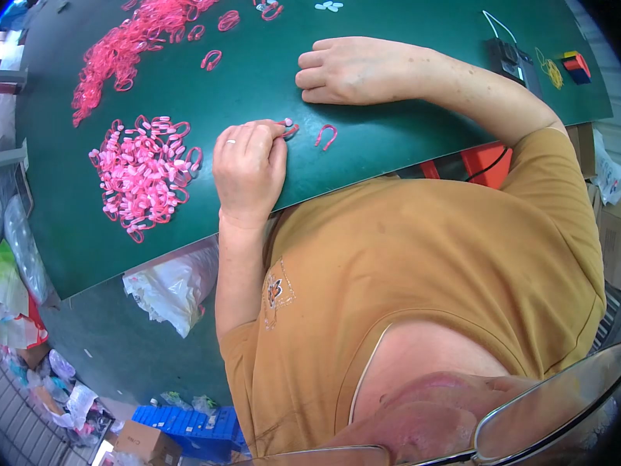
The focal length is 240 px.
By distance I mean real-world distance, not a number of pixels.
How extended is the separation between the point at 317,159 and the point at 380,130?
10.1cm

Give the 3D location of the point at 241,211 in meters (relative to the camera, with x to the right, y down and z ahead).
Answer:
(-0.081, -0.026, 0.272)

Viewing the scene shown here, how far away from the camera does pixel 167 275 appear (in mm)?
749

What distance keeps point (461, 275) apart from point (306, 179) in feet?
0.739

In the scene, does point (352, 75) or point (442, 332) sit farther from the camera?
point (352, 75)

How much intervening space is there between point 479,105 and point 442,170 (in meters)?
0.907

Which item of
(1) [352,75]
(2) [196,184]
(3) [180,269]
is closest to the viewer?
(1) [352,75]

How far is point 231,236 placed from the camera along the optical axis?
291 millimetres

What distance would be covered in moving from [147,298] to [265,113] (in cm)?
67.4

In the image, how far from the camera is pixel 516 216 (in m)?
0.157

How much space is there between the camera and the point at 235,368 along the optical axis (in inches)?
9.96

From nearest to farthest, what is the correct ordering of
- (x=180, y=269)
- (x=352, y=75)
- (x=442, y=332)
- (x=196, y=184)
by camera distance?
(x=442, y=332) → (x=352, y=75) → (x=196, y=184) → (x=180, y=269)

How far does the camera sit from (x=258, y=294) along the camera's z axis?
13.28 inches

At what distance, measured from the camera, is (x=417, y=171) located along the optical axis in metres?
1.044

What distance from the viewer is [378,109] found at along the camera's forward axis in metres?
0.300

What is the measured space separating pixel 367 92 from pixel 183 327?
0.843 m

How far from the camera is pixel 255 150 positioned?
0.756 ft

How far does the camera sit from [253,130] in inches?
9.15

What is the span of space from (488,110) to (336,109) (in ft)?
0.662

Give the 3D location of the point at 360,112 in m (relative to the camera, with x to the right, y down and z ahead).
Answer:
(0.072, -0.168, 0.298)

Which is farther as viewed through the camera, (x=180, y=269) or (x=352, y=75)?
(x=180, y=269)

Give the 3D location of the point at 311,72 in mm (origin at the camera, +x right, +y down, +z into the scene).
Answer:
(3, -174, 216)

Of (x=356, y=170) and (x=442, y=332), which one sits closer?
(x=442, y=332)
